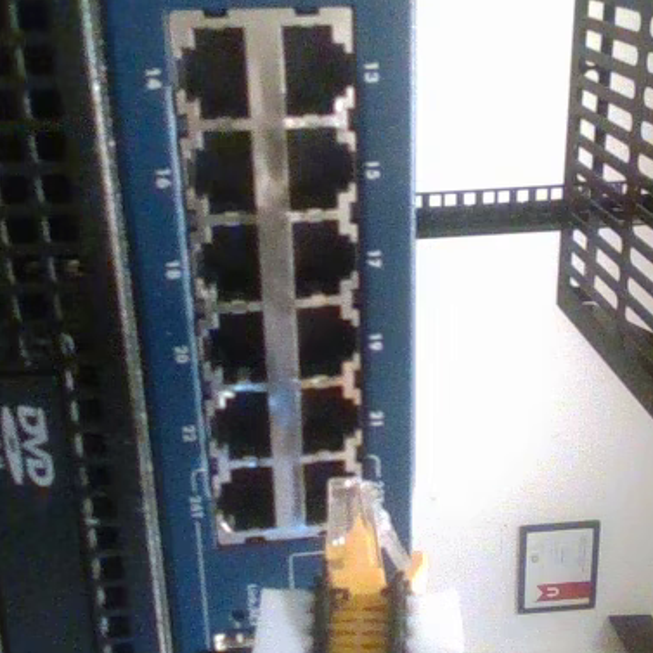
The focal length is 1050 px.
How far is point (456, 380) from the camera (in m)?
3.673
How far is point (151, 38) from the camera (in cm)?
14.9
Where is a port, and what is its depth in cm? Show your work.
Location: (324, 250)
Opposite edges: (323, 222), (327, 293)
Apparent size = sqrt((327 - 323)**2 + (293 - 222)**2) = 71 px
Real size ~ 1.1 cm
Distance from the camera = focal length * real size / apparent size = 1050 * 1.1 / 71 = 16.3 cm
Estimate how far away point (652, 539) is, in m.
4.122
